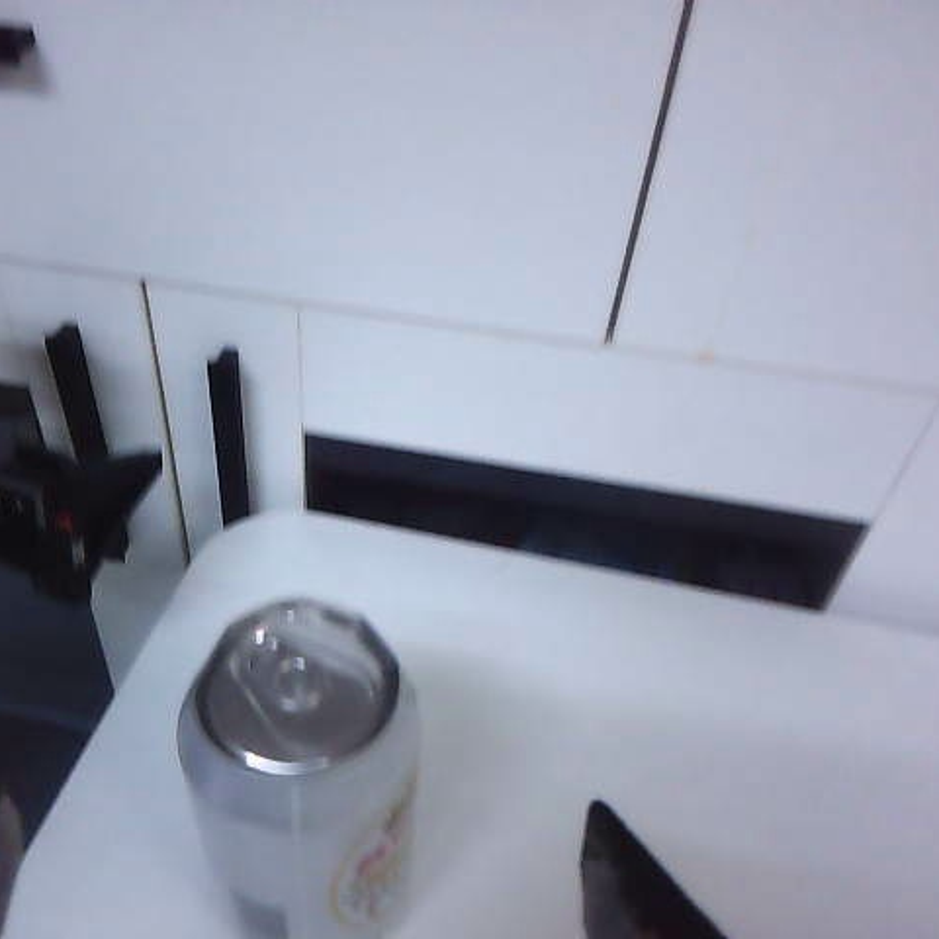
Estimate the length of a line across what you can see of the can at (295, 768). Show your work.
Real size ≈ 5.8 cm
Opposite edges: (182, 768), (415, 768)
Apparent size = 415 − 182 = 233 px
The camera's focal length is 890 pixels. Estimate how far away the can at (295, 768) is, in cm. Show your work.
Distance from the camera = focal length × real size / apparent size = 890 × 5.8 / 233 = 22.2 cm
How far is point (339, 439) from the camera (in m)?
0.42
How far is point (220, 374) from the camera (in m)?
0.40
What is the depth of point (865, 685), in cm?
37.9
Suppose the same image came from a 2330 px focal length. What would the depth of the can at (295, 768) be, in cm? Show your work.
Distance from the camera = focal length × real size / apparent size = 2330 × 5.8 / 233 = 58.0 cm
